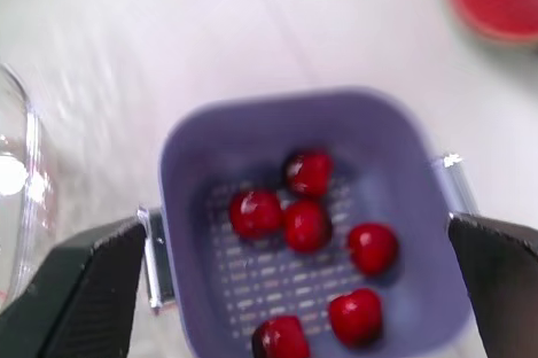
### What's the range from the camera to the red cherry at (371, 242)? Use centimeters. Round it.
About 25 centimeters

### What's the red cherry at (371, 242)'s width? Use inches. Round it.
About 1 inch

